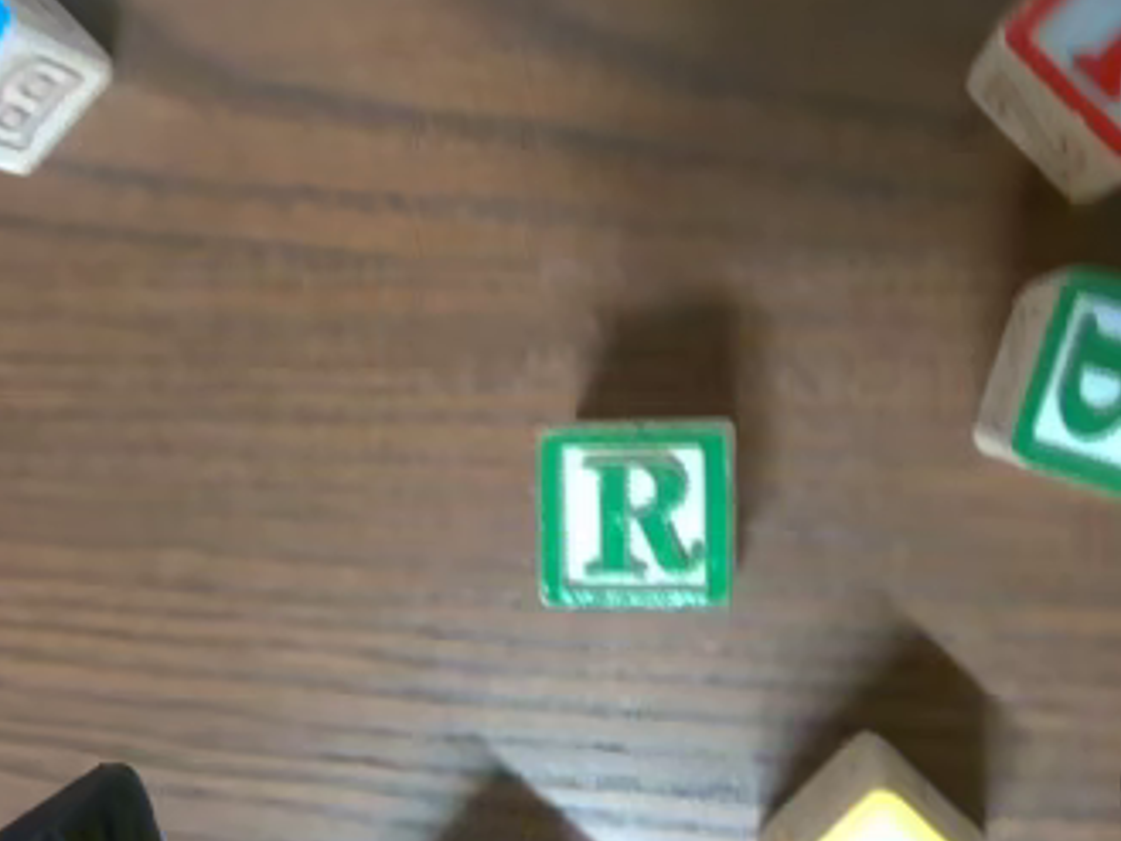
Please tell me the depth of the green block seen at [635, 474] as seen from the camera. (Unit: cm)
~17.3 centimeters.

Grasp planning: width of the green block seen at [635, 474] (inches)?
~1.2 inches.

